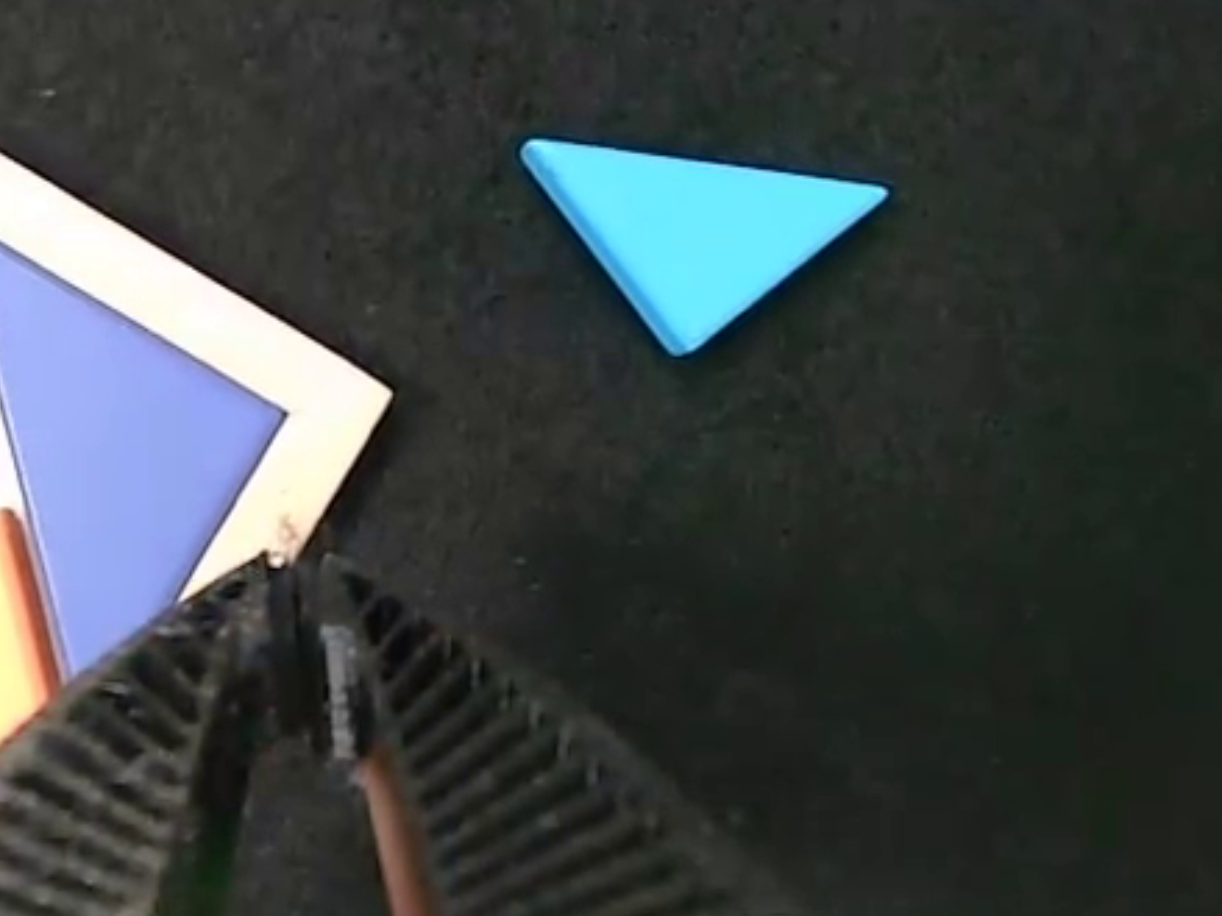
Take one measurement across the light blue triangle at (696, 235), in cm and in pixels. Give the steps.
True size ≈ 2.5 cm
Edges: (680, 353), (706, 163)
Size in pixels = √((706 − 680)² + (353 − 163)²) = 192 px
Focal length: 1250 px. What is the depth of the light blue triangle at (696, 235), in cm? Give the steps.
Distance from the camera = focal length × true size / size in pixels = 1250 × 2.5 / 192 = 16.3 cm
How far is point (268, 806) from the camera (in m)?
0.162
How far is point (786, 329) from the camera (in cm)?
16.7
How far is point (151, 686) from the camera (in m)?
0.111
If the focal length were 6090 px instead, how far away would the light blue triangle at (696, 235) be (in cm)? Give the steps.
Distance from the camera = focal length × true size / size in pixels = 6090 × 2.5 / 192 = 79.3 cm
